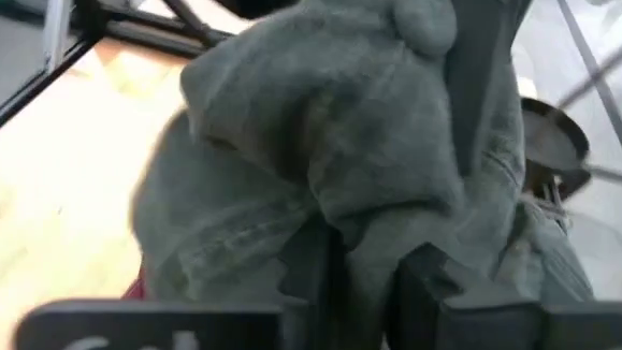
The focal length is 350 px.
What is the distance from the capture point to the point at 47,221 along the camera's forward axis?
383mm

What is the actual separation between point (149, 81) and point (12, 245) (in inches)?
11.34

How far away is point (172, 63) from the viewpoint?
566mm

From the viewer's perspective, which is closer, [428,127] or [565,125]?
[428,127]

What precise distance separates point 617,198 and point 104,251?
2.094 meters

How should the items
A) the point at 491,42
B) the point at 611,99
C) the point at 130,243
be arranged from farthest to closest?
the point at 611,99 → the point at 130,243 → the point at 491,42

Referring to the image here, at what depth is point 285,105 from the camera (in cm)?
8.4

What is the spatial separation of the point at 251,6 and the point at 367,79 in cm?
10.2

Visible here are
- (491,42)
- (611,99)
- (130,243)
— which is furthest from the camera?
(611,99)

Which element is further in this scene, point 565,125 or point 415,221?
point 565,125

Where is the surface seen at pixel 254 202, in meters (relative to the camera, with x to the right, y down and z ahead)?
(-0.016, 0.008, 0.097)

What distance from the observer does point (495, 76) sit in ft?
0.272

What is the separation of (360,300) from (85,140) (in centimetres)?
49.2

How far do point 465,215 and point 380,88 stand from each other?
41 mm

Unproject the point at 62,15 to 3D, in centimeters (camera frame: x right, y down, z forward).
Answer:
(-37.1, -23.8, 51.1)

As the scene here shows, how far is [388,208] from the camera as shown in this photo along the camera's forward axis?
0.085 metres

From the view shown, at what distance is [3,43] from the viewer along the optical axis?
0.549 metres

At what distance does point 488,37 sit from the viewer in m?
0.078

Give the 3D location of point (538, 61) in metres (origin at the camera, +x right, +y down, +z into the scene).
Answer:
(1.447, -0.720, 2.203)

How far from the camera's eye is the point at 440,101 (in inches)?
3.22

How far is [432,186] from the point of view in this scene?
3.29 inches

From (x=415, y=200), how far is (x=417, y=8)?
0.045 m
